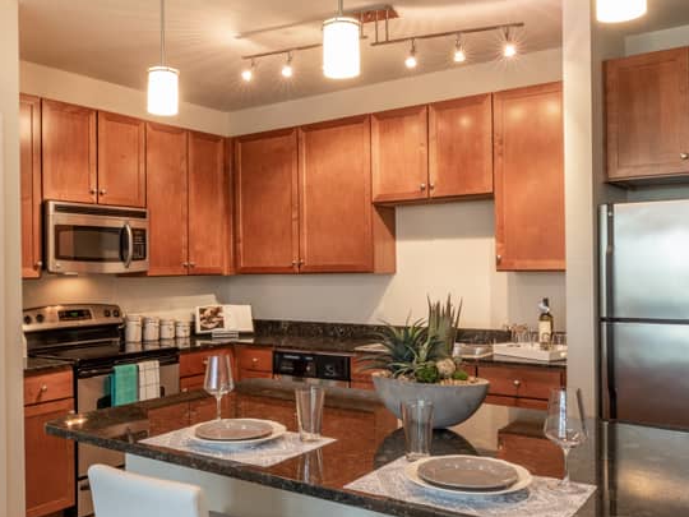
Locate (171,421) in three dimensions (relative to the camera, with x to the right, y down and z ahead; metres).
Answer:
(-0.52, 0.49, 2.12)

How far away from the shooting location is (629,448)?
1.77 metres

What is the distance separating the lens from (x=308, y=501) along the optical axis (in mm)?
2084

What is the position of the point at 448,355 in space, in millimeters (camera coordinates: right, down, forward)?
(293, 274, 2007)

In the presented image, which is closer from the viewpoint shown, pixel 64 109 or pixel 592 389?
pixel 592 389

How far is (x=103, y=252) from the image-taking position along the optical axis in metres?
4.14

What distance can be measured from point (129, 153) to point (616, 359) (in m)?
3.02

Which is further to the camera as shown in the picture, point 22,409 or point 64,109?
point 64,109

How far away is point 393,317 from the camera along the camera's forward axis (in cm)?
477

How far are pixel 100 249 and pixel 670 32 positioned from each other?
3329mm

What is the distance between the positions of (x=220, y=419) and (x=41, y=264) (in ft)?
7.44

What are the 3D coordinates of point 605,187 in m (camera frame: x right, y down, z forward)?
(1.27, -0.35, 3.48)

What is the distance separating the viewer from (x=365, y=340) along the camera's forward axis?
4775mm

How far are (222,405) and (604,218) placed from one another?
1.90 meters

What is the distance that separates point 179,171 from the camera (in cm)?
472

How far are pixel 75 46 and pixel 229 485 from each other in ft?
8.75

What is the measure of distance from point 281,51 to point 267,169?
1.18 metres

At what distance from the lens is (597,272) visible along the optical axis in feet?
10.7

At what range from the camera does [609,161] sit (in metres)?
3.43

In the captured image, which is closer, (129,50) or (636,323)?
(636,323)

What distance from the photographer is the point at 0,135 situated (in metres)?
3.15

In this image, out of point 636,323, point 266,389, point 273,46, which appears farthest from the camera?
point 273,46

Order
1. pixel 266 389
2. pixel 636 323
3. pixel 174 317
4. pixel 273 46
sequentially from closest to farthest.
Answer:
pixel 266 389 → pixel 636 323 → pixel 273 46 → pixel 174 317
